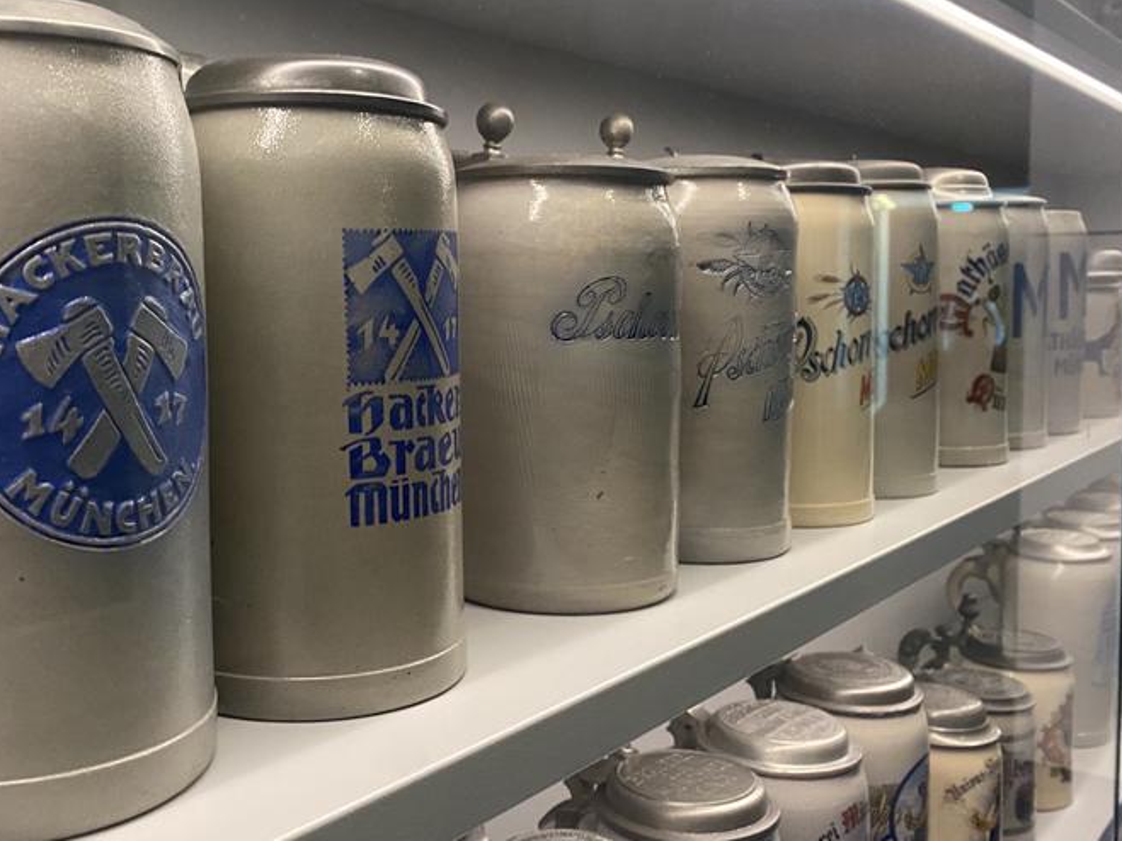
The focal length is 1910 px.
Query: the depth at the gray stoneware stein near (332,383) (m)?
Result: 0.619 m.
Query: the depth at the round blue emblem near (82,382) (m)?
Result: 0.530 m.
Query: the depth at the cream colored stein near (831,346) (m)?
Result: 0.938 m.
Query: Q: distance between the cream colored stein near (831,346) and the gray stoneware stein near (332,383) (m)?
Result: 0.392 m.
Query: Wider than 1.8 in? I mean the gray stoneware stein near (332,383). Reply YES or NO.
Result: YES.
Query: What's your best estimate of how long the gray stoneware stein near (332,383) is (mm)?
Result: 215 mm.
